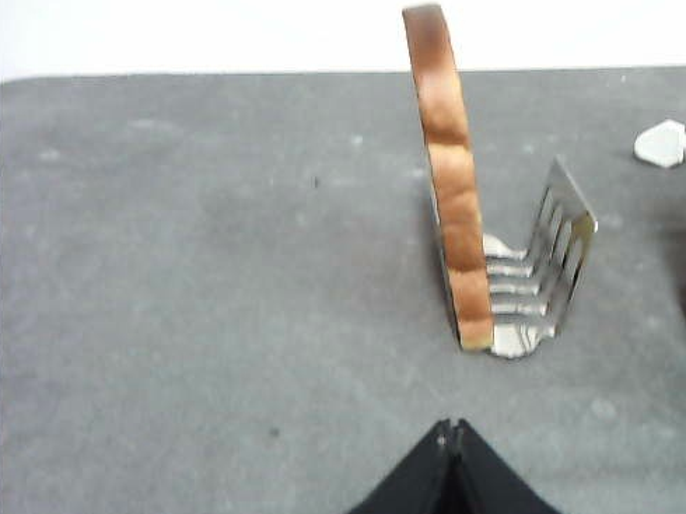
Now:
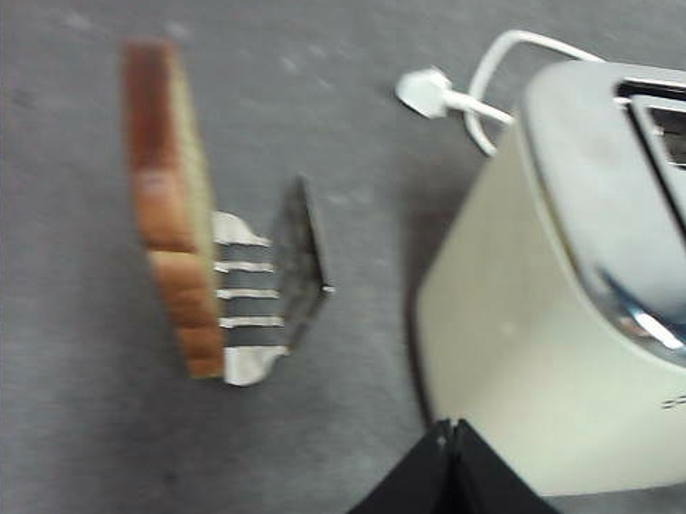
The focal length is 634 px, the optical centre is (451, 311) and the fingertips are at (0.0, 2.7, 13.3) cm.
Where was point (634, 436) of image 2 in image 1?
out of view
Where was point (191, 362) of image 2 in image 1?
[461, 325]
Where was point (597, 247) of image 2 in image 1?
out of view
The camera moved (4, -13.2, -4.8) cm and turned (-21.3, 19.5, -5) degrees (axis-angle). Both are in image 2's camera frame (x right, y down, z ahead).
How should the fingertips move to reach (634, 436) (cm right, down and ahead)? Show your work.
Same point in image 1: out of view, so can't triangulate
Estimated depth ≈ 26.7 cm
Right of the camera = (x - centre x) * depth / focal length = (634 - 451) * 26.7 / 634 = 7.7 cm
Down from the camera = (y - centre y) * depth / focal length = (436 - 311) * 26.7 / 634 = 5.3 cm
From the fingertips = (right, down, depth) - fingertips = (7.7, 5.3, 26.7) - (0.0, 2.7, 13.3) = (7.7, 2.6, 13.4) cm
Between the fingers? no
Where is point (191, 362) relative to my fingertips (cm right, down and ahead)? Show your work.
Same point in image 1: (461, 325)
Lens distortion: small
With the camera's turn undone = (461, 325) rotated by (21.3, -19.5, 5) degrees = (238, 62)
Shift in y = 62 - 362 = -300 px
Pixels from centre = 62 - 311 = -249 px
Depth = (focal length * move down - pixels from centre * move ahead) / shift = (634 * (-13.2) - (-249) * (-4.8)) / (-300) = (-8368.8 - 1195.2) / (-300) = -9564 / (-300) = 31.9 cm
Right of the camera = (x - centre x) * depth / focal length = (191 - 451) * 31.9 / 634 = -13.1 cm
Down from the camera = (y - centre y) * depth / focal length = (362 - 311) * 31.9 / 634 = 2.6 cm
From the fingertips = (right, down, depth) - fingertips = (-13.1, 2.6, 31.9) - (0.0, 2.7, 13.3) = (-13.1, -0.1, 18.6) cm
Between the fingers? no
